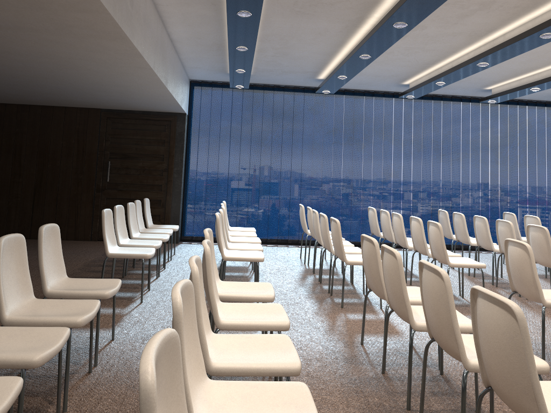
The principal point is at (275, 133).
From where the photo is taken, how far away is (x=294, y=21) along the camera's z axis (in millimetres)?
5583

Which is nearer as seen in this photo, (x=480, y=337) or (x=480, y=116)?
(x=480, y=337)

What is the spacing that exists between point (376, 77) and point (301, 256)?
338 cm

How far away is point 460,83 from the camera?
8.57 metres

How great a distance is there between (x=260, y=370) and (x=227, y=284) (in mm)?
1605

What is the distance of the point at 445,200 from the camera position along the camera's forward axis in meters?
9.55

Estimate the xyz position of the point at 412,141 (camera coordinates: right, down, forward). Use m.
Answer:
(2.83, 0.17, 9.75)

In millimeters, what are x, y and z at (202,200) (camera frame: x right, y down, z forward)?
(-1412, 1290, 9130)

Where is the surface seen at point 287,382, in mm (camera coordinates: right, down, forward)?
(48, 1021, 1938)

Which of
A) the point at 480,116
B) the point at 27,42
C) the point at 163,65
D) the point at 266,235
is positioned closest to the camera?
the point at 27,42

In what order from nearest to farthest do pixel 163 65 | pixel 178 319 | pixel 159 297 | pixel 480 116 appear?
1. pixel 178 319
2. pixel 159 297
3. pixel 163 65
4. pixel 480 116

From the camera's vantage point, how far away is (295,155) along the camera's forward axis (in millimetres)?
9356

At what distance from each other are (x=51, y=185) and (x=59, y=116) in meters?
1.28

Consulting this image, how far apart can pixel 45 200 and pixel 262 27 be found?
5.54 m

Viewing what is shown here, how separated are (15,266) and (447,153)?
847cm

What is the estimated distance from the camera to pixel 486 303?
6.18 feet

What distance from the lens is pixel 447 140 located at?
967 centimetres

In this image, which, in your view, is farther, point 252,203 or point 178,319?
point 252,203

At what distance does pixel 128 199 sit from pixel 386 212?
4774mm

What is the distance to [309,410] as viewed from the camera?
1.74 metres

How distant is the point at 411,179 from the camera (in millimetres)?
9677

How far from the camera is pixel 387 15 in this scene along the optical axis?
185 inches

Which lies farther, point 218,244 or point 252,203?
point 252,203
